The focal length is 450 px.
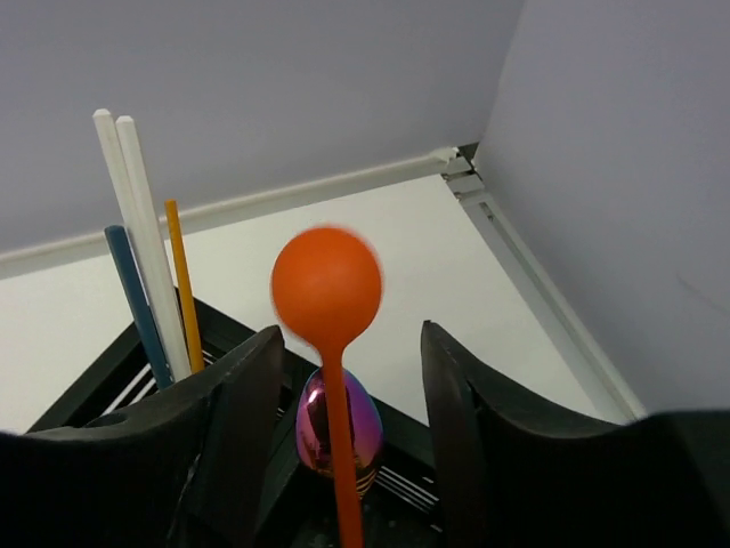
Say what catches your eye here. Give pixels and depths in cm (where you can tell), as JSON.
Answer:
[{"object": "black perforated box", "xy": [118, 377], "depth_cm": 19.7}, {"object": "iridescent purple spoon", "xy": [365, 427], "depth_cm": 17.0}, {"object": "orange round-bowled spoon", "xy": [326, 287]}]

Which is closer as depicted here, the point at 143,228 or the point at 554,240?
the point at 143,228

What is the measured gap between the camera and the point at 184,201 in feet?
1.373

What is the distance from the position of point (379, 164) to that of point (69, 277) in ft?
0.997

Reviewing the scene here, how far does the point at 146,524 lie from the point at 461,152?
1.632ft

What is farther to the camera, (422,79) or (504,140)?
(504,140)

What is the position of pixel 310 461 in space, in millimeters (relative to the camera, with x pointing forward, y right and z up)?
(169, -21, -69)

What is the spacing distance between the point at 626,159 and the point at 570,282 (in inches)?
4.87

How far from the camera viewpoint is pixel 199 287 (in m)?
0.372

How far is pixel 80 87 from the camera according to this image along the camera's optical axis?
1.017 feet

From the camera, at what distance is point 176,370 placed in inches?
8.03

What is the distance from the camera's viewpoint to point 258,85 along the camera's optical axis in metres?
0.357

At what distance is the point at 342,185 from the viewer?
0.456 metres

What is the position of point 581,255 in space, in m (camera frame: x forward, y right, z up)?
(0.398, 0.190, 0.020)

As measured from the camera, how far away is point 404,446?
0.180 metres

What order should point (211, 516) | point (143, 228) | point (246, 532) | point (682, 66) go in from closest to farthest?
point (211, 516), point (246, 532), point (143, 228), point (682, 66)

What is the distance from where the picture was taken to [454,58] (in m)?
0.406

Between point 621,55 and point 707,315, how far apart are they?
188mm
